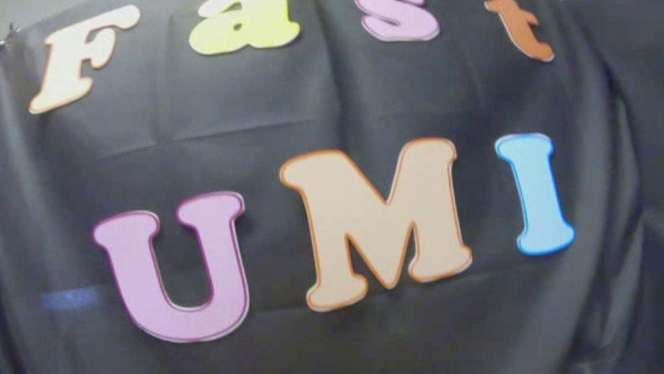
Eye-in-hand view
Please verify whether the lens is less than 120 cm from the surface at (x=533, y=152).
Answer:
yes
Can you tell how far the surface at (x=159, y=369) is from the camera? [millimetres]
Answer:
approx. 536 mm
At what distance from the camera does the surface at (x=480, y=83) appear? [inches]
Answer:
approx. 30.9 in
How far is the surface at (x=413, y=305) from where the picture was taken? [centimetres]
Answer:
approx. 64.5 cm
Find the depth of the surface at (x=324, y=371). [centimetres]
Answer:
approx. 59.0 cm
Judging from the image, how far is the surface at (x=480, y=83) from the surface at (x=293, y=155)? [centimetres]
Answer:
approx. 48.6 cm
